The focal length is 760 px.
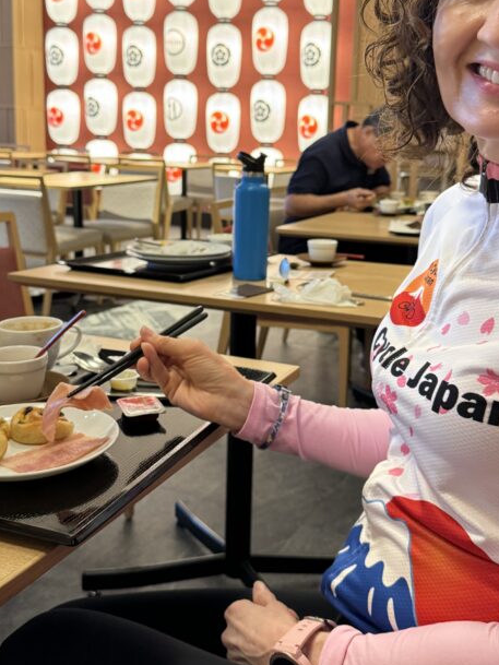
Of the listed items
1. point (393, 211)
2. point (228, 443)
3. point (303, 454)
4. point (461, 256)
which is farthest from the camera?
point (393, 211)

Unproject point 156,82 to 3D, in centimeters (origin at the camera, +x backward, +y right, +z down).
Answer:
(-1017, -127, -341)

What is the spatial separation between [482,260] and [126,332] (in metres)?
3.65

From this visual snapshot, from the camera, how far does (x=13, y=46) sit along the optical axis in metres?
10.6

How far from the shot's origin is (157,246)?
204cm

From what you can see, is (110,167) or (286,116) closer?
(110,167)

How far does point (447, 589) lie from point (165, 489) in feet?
6.22

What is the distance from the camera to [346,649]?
75 cm

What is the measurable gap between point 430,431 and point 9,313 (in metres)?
1.55

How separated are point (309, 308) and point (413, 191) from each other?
340cm

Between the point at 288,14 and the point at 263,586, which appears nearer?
the point at 263,586

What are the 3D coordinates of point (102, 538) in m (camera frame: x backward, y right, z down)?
(-2.24, -0.42, 0.58)

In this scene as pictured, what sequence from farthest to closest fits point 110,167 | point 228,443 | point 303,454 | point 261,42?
point 261,42 > point 110,167 > point 228,443 > point 303,454

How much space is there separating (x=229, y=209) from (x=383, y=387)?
2.76 m

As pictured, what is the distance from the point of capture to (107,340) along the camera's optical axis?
141 cm

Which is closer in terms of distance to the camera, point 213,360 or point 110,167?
point 213,360

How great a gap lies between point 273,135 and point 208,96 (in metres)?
1.19

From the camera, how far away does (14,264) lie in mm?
2091

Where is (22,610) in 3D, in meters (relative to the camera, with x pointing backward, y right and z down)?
(-1.89, -0.54, 0.65)

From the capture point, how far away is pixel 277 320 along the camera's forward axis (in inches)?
108

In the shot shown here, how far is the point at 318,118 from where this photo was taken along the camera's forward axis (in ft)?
29.6

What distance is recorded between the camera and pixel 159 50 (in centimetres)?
998

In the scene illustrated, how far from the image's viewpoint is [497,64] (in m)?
0.70
